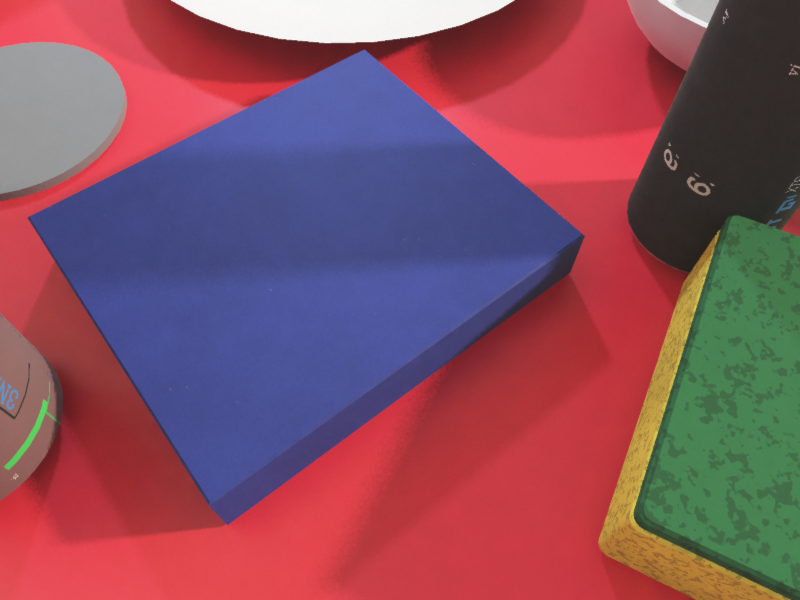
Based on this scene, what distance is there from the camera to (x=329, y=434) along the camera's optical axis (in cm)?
19.9

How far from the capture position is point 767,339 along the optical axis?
18.6 cm

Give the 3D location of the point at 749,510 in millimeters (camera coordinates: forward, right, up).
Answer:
(160, 86, -52)

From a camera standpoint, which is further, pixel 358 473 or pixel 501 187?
pixel 501 187

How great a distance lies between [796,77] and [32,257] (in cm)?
26.0

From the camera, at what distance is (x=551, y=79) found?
305 mm

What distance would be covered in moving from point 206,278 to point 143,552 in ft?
0.282

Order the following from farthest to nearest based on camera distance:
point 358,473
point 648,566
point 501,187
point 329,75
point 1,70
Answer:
1. point 1,70
2. point 329,75
3. point 501,187
4. point 358,473
5. point 648,566

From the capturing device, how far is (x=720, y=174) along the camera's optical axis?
202 mm

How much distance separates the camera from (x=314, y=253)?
22.1 centimetres

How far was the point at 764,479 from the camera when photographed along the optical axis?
164mm

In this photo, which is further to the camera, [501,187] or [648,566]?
[501,187]

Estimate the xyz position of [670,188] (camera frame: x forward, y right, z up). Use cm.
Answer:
(22.2, 9.2, 3.8)

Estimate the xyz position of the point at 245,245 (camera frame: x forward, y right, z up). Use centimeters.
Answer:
(22.3, -5.3, 1.9)

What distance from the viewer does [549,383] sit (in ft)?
0.730

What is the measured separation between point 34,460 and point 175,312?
0.199 ft

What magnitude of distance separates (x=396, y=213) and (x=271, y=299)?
54mm

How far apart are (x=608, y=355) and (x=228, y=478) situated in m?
0.133

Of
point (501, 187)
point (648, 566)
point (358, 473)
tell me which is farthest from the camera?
point (501, 187)

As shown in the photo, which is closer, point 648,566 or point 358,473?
point 648,566

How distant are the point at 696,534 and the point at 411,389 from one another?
96mm

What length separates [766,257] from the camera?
0.659 feet

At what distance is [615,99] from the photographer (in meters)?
0.298
